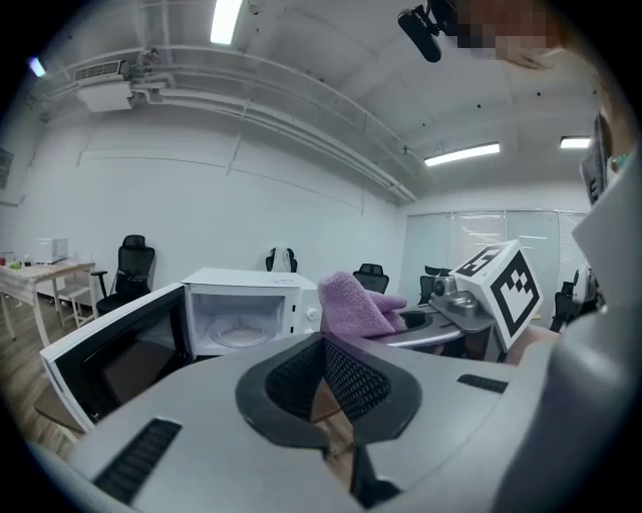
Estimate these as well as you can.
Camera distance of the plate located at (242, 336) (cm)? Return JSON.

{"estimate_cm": 47.4}

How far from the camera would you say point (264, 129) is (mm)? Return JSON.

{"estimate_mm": 1895}

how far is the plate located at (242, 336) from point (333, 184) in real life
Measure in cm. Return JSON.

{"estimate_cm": 276.6}

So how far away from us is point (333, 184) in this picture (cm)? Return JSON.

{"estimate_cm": 263.4}

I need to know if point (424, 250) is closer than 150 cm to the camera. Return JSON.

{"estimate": false}

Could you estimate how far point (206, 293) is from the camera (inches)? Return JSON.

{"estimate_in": 14.2}

